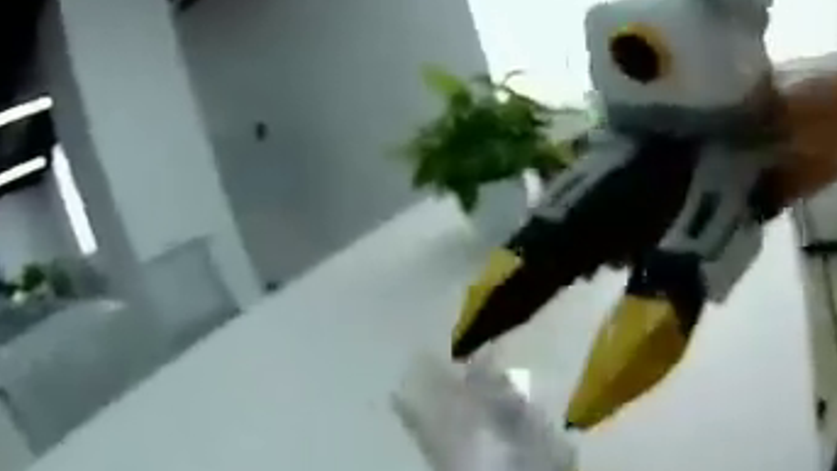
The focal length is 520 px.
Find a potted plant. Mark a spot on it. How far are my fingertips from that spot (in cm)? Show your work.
Where the fingertips would meet: pixel (452, 460), depth: about 12.4 cm
Potted plant: pixel (474, 154), depth: about 104.8 cm
Forward = object depth - fingertip depth = 104.8 - 12.4 = 92.4 cm
Right of the fingertips: about 2.7 cm
Down from the fingertips: about -26.7 cm
Total distance = sqrt(forward^2 + right^2 + down^2) = sqrt(92.4^2 + 2.7^2 + (-26.7)^2) = 96.2 cm
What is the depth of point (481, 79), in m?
1.105
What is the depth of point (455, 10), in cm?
236.5
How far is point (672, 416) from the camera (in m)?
0.451
